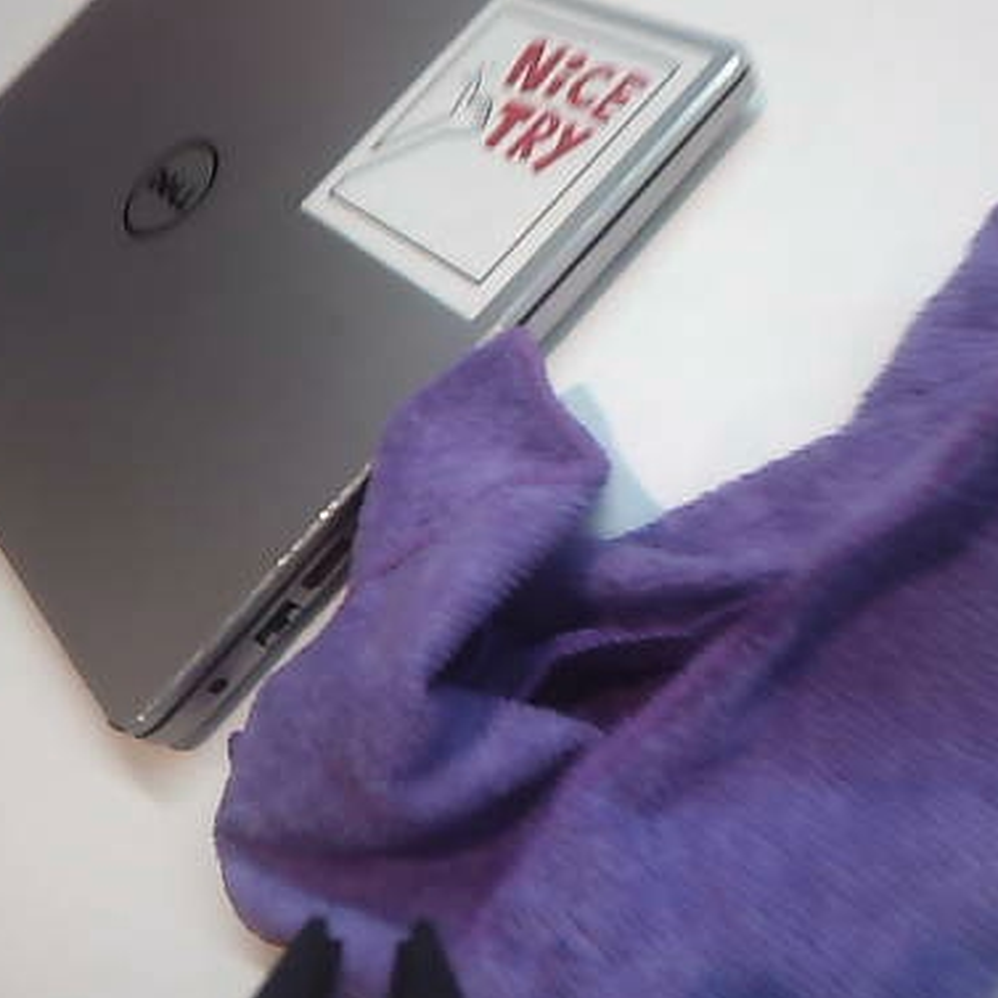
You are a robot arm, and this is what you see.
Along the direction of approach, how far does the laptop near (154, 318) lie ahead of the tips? 277 mm.
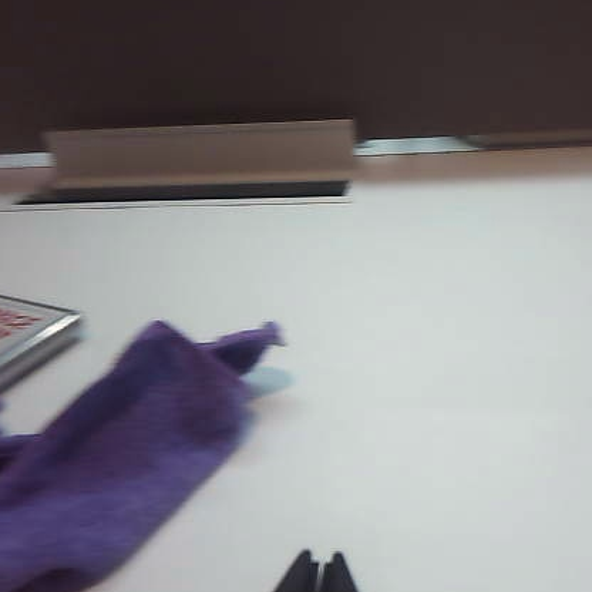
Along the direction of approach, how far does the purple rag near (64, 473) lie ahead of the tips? 157 mm.
